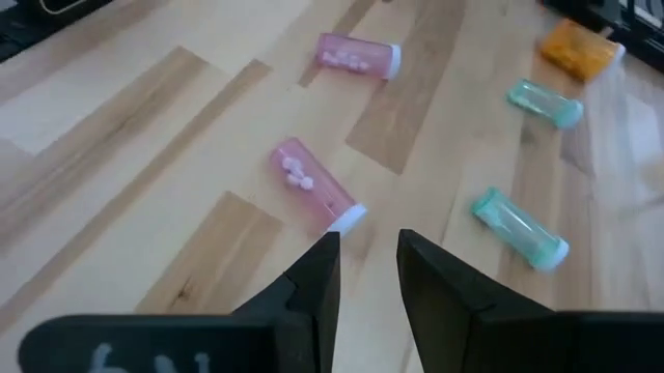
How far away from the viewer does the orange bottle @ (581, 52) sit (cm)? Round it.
Roughly 36 cm
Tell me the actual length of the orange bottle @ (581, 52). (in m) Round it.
Roughly 0.07 m
